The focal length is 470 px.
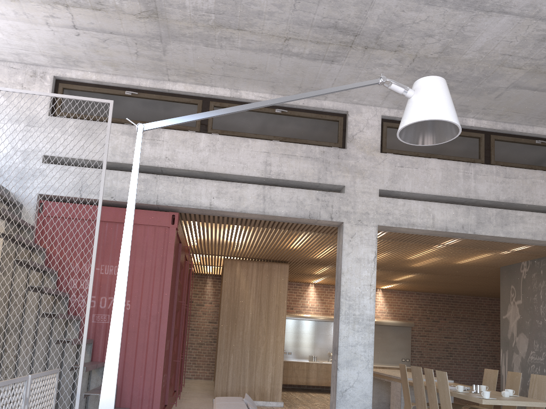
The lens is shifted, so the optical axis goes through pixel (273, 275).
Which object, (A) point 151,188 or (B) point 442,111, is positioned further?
(A) point 151,188

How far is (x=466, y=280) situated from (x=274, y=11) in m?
8.92

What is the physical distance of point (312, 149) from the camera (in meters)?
7.00

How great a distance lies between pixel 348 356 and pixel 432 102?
4.17 m

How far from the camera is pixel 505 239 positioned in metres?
7.39

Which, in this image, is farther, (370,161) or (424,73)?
(370,161)

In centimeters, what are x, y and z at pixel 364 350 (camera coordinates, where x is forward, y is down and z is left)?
(672, 109, -132)

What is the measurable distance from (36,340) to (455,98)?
6772 millimetres

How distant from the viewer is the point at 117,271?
21.4 ft

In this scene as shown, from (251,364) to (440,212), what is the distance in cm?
531

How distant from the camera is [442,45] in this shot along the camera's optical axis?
566 centimetres

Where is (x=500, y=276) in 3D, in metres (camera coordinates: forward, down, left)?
(9.83, 0.04, -4.79)

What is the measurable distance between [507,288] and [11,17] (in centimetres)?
949

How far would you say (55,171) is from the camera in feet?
21.3

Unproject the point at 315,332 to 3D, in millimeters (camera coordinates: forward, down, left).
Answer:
(14209, 1756, -1288)

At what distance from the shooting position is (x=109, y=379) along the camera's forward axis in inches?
103

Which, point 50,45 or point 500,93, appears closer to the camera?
point 50,45

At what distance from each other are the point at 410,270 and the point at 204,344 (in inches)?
258

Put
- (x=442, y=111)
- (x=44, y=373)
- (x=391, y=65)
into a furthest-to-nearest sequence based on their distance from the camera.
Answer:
(x=391, y=65), (x=44, y=373), (x=442, y=111)

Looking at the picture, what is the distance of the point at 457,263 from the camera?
9694 millimetres

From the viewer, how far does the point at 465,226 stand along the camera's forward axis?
7153mm

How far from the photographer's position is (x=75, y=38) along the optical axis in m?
5.96

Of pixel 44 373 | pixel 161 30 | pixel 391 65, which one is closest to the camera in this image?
pixel 44 373
